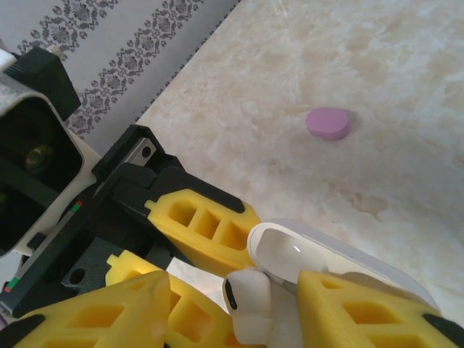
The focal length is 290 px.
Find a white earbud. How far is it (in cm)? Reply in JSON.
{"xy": [247, 286], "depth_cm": 9.5}
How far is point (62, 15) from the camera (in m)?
0.535
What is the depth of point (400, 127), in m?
0.368
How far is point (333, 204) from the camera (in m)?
0.363
